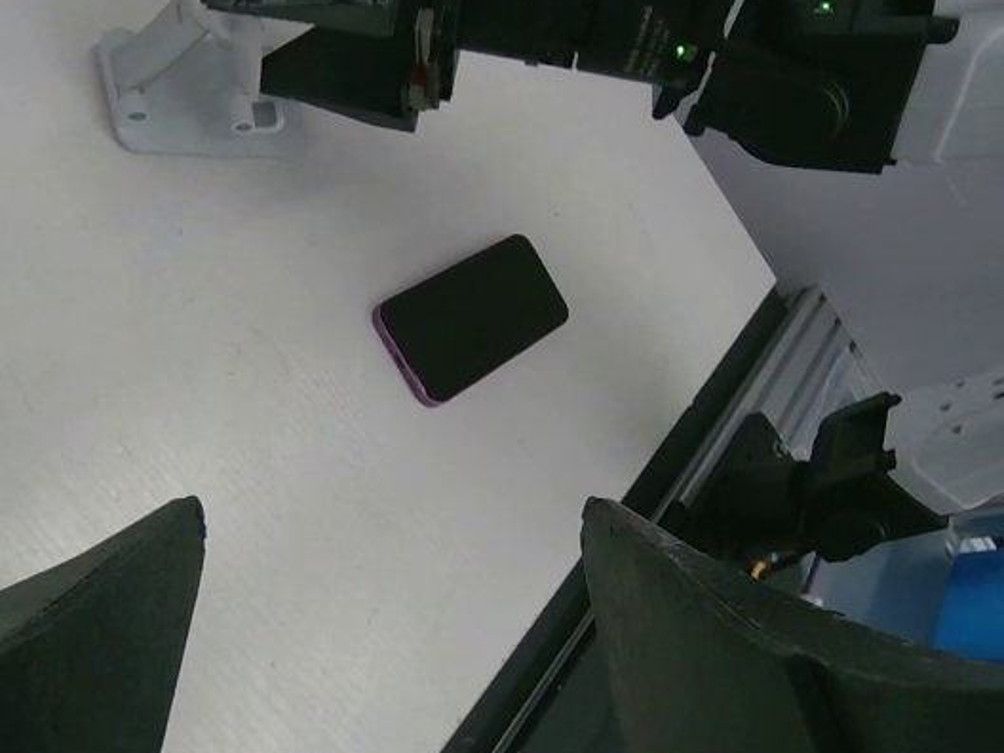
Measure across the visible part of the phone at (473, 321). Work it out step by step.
True size: about 6.8 cm
Edge pixels: (444, 270), (499, 364)
Apparent size = sqrt((499 - 444)^2 + (364 - 270)^2) = 109 px
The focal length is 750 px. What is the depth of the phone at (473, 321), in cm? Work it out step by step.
Depth = focal length * true size / apparent size = 750 * 6.8 / 109 = 46.8 cm
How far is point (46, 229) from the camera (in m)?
0.349
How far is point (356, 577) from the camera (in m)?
0.394
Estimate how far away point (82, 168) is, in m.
0.366
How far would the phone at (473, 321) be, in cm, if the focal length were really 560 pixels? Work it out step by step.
Depth = focal length * true size / apparent size = 560 * 6.8 / 109 = 34.9 cm
